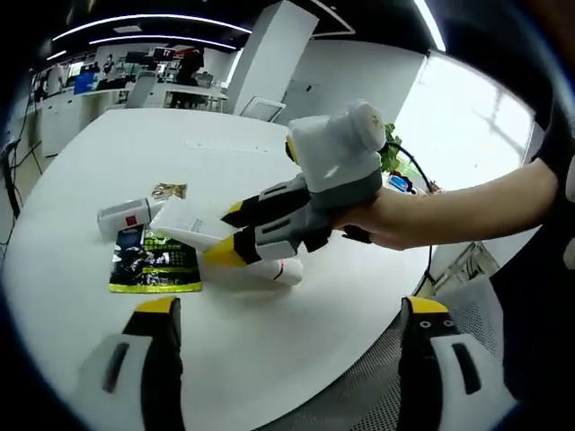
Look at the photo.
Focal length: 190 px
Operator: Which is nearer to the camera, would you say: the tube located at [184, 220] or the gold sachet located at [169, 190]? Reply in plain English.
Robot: Of the tube located at [184, 220] and the gold sachet located at [169, 190], the shallower in depth is the tube.
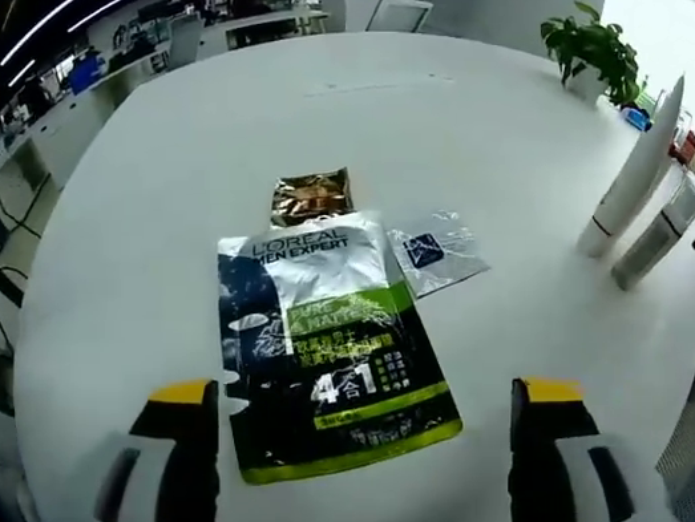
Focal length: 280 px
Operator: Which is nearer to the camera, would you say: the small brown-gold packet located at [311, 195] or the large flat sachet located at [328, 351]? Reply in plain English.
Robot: Of the small brown-gold packet located at [311, 195] and the large flat sachet located at [328, 351], the shallower in depth is the large flat sachet.
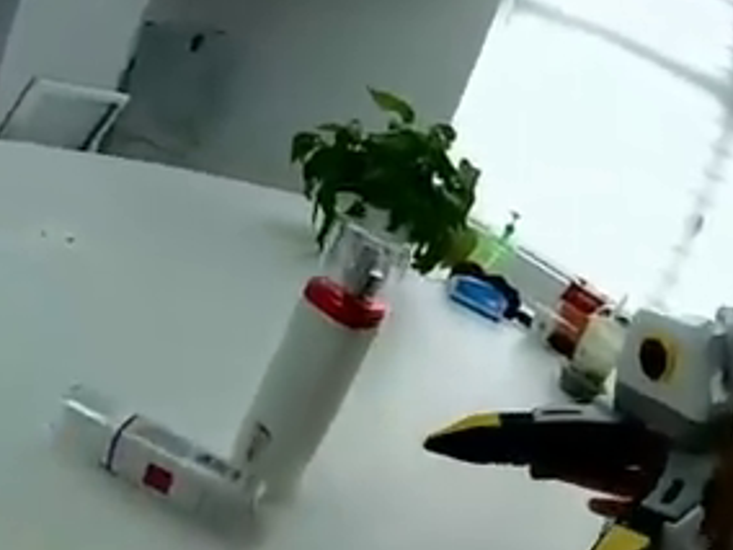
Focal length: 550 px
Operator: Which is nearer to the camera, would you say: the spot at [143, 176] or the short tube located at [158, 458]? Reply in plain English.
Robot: Of the spot at [143, 176] and the short tube located at [158, 458], the shallower in depth is the short tube located at [158, 458].
